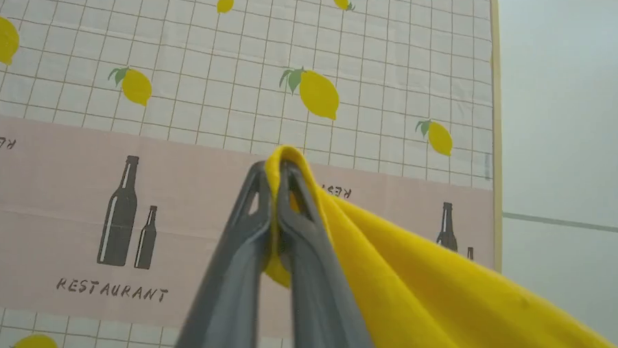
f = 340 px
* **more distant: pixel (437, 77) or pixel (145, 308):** pixel (437, 77)
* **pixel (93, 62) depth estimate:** 0.473 metres
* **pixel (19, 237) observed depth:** 0.415 metres
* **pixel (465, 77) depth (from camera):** 0.648 metres
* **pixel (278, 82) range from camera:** 0.548 metres
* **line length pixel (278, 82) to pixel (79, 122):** 0.319 metres
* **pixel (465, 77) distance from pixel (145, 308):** 0.663 metres
